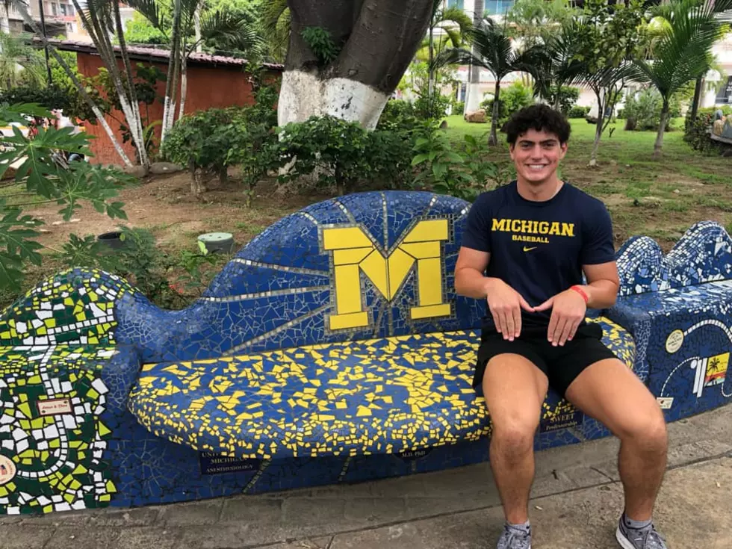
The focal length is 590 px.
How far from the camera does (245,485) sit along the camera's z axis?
231cm

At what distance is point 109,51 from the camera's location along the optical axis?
8.23 metres

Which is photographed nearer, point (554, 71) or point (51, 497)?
point (51, 497)

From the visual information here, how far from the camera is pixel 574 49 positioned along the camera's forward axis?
9352 millimetres

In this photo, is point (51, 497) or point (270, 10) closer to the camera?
point (51, 497)

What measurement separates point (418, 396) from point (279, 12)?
929 cm

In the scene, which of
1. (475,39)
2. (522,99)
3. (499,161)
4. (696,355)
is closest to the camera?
(696,355)

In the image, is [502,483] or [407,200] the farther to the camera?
[407,200]

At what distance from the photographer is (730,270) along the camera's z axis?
2.96 metres

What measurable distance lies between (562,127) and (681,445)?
5.15 ft

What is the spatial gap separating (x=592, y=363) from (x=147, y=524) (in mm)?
1695

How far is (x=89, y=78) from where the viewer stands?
10.2 m

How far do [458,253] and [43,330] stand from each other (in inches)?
65.2

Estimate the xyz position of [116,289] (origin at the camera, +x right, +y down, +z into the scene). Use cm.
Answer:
(-97, 6, 230)

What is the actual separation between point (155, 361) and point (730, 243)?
9.05 feet

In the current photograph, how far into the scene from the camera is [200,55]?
1235 cm

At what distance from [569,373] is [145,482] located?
1.60 m

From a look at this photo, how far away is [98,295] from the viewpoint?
7.34 ft

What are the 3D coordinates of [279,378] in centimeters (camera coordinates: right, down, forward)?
(-32, 38, 220)

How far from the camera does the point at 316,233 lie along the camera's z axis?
2.40m

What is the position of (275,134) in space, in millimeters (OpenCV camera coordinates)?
(-889, -1368, 5812)

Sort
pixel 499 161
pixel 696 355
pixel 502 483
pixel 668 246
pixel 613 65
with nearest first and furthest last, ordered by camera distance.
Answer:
pixel 502 483 < pixel 696 355 < pixel 668 246 < pixel 613 65 < pixel 499 161

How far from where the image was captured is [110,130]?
9.01 metres
